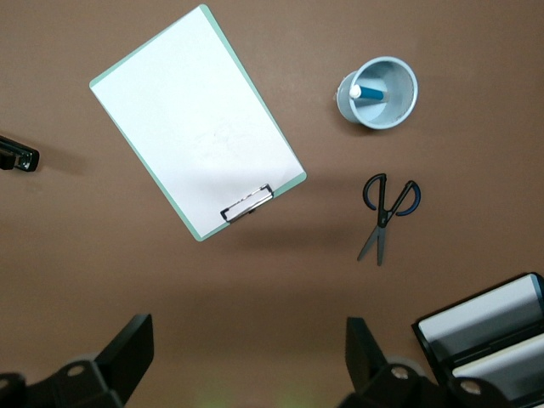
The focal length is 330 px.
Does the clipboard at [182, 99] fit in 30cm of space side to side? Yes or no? Yes.
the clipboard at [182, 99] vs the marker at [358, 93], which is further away The clipboard.
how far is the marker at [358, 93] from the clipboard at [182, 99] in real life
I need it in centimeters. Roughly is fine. About 28cm.
